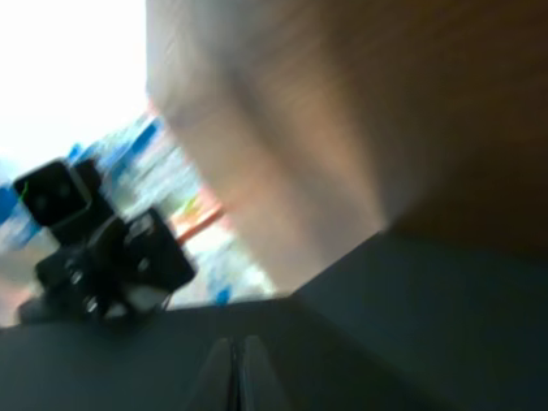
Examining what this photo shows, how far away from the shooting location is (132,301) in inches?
10.30

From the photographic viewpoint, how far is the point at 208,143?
2.135 ft

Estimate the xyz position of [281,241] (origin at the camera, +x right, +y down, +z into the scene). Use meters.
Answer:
(0.010, 0.052, 0.620)

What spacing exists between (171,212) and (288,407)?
3.996 ft

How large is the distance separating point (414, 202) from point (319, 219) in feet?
0.548

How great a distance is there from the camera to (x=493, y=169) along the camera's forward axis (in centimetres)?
18.2

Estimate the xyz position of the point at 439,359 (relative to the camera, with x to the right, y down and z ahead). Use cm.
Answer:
(6.3, 6.0, 16.8)

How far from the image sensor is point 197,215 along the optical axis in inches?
49.84

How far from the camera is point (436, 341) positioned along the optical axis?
17.8 centimetres

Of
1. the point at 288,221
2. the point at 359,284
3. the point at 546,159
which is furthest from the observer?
the point at 288,221

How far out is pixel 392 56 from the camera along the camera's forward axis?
191 millimetres

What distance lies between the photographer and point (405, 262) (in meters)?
0.251

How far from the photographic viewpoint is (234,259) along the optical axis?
1.312 metres

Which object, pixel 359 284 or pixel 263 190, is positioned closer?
pixel 359 284

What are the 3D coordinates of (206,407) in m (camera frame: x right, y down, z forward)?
(-0.010, 0.031, 0.063)

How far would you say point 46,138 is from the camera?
0.995 m

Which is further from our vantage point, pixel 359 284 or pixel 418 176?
pixel 359 284

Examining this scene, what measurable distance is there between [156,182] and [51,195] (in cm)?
95.1

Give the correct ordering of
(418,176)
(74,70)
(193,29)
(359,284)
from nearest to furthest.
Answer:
(418,176) < (359,284) < (193,29) < (74,70)

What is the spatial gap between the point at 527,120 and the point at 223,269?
1.202m

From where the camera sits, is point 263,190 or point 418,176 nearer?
point 418,176

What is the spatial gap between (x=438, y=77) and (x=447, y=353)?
109 millimetres

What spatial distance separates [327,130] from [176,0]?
21.0cm
